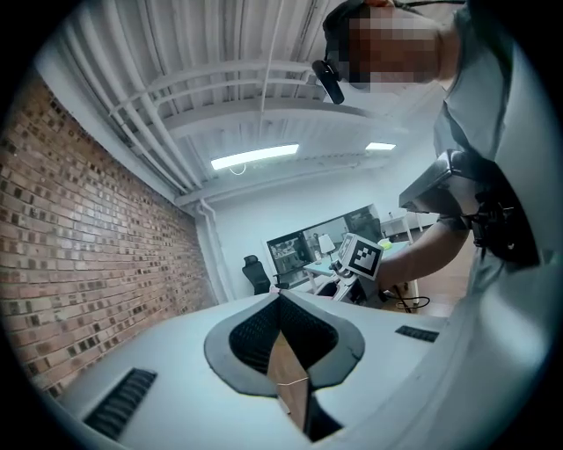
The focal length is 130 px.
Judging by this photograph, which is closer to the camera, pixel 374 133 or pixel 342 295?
pixel 342 295

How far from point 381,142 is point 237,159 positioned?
114.79 inches

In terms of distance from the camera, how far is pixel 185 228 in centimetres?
203.1

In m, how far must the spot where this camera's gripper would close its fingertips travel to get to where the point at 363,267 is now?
0.165

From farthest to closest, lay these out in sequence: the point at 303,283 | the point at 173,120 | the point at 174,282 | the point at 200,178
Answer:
the point at 303,283 → the point at 200,178 → the point at 174,282 → the point at 173,120

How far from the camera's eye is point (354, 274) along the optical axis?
21.2 centimetres

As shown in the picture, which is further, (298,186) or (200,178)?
(298,186)

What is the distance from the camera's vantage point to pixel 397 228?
3468 millimetres

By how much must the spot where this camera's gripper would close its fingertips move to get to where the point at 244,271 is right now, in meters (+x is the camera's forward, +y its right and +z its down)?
(2.216, -0.677, 0.869)

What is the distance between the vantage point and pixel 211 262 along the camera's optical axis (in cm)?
245.9

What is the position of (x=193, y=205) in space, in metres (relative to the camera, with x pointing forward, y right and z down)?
(2.156, -1.587, -0.298)

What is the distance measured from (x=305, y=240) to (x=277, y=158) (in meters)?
2.008

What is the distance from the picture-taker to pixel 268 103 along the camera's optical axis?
4.136 ft

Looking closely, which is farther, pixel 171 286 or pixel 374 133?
pixel 374 133

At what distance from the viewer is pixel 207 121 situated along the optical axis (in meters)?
1.106

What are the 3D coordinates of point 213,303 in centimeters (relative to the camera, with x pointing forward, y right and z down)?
(207.2, -125.6, 152.8)

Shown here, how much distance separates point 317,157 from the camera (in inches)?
119.46

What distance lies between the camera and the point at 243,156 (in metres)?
1.514

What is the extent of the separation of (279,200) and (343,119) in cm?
211.1

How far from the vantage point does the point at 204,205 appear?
2103 mm

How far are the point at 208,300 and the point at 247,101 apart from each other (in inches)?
120.04

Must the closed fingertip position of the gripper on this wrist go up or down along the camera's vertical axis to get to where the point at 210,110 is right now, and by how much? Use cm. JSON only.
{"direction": "up", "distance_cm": 129.9}

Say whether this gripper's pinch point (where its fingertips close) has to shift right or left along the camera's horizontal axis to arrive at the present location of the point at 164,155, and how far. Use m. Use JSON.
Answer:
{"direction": "left", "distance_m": 1.309}

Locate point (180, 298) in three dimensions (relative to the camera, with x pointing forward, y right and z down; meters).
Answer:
(1.233, -1.202, 0.924)

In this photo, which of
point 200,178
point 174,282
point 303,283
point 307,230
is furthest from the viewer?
point 307,230

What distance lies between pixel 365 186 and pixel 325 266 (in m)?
3.749

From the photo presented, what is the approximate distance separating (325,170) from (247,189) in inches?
72.37
